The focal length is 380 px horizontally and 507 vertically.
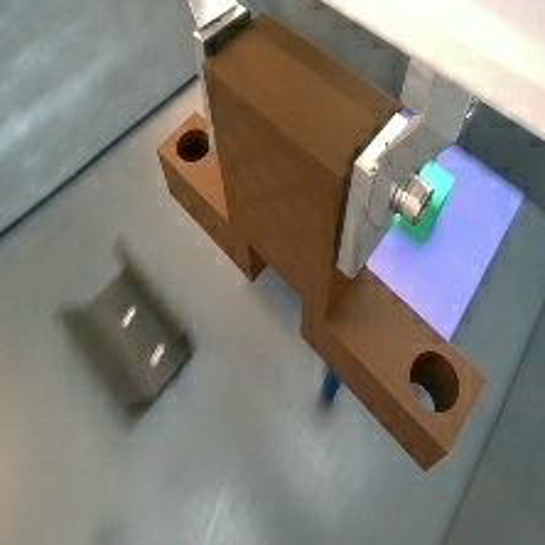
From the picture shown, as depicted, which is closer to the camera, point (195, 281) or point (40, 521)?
point (40, 521)

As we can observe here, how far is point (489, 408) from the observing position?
0.403 meters

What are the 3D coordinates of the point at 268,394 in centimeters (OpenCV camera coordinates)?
(-0.4, 9.6, 40.5)

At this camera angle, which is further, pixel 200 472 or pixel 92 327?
pixel 92 327

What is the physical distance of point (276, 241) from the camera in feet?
0.534

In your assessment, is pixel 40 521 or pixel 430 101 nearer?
pixel 430 101

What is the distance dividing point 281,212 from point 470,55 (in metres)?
0.088

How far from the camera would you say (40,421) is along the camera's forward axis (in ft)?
1.275

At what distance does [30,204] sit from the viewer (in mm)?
489

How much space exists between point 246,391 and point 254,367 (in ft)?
0.072

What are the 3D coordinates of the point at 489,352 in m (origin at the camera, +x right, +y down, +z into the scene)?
(0.242, 0.067, 0.428)

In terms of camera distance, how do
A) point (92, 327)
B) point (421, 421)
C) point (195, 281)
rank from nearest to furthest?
1. point (421, 421)
2. point (92, 327)
3. point (195, 281)

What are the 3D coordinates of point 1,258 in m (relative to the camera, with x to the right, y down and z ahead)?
(-0.335, -0.013, 0.464)

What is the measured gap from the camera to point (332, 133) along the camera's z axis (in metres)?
0.117

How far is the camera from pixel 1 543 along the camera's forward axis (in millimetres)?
344

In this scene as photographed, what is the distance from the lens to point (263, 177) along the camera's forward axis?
0.142 meters

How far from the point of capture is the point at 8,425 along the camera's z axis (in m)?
0.386

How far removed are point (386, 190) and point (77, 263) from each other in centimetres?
44.6

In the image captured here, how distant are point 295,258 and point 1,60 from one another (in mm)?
501

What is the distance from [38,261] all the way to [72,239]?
4.4 centimetres

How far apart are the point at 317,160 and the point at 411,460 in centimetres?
33.7

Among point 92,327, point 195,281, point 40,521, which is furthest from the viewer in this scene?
point 195,281

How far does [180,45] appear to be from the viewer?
581 millimetres
